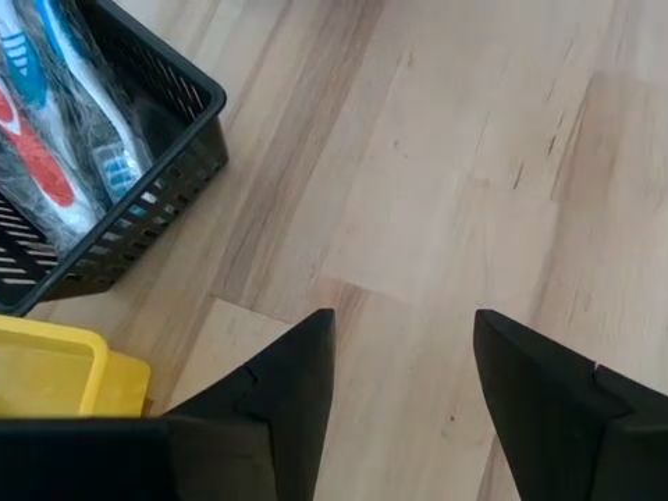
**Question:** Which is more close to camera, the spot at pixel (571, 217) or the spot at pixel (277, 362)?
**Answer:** the spot at pixel (277, 362)

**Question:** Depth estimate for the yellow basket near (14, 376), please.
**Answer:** 21.1 centimeters

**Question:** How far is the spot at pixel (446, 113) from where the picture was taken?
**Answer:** 21.6 centimeters

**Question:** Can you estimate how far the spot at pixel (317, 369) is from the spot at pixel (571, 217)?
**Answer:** 16.0 centimeters

